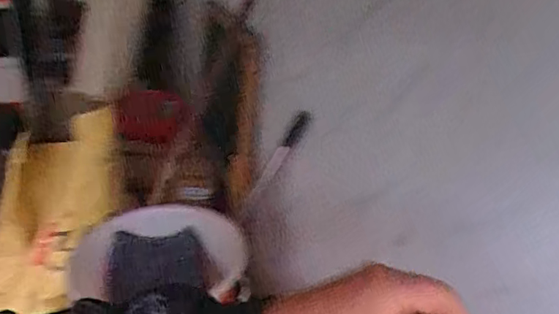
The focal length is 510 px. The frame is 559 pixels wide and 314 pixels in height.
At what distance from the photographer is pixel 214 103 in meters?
1.122

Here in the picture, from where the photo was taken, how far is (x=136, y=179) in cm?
164.9

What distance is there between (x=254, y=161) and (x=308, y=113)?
0.991 ft

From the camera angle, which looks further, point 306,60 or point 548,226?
point 306,60

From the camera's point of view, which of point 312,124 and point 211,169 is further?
point 211,169

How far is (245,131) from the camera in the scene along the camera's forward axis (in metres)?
1.264

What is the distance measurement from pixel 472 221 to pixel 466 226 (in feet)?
0.046

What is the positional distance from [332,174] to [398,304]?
0.957 metres

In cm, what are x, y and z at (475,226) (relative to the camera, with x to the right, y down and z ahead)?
(28.8, 10.2, 74.5)

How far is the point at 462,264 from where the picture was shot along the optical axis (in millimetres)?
755

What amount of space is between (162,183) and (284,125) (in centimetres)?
67.4

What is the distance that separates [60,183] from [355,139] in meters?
0.877

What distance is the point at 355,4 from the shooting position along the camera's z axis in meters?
0.871

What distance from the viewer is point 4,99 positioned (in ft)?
5.623

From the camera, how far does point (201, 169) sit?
153.7 centimetres

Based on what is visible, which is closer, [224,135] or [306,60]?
[306,60]

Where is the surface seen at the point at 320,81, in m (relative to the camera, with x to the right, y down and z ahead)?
(0.087, -0.162, 1.083)

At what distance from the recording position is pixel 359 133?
1140 mm

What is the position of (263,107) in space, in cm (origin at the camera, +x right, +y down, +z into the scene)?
(-3.6, -11.5, 117.3)

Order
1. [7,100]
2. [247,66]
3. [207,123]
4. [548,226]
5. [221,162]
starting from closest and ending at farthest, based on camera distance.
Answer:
[548,226] < [247,66] < [207,123] < [221,162] < [7,100]

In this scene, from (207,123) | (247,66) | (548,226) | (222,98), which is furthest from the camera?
(207,123)

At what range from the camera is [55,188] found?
147.5cm

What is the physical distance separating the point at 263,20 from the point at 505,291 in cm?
56.3
